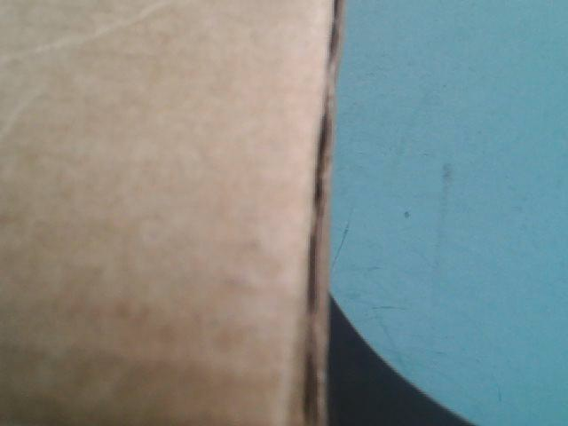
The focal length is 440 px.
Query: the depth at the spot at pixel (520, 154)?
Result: ~273 mm
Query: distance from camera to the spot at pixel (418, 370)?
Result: ~233 mm
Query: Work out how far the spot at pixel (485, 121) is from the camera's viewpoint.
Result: ~278 mm
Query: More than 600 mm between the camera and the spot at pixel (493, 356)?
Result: no
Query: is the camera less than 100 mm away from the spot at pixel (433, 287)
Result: no
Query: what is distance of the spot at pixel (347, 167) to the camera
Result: ~263 mm
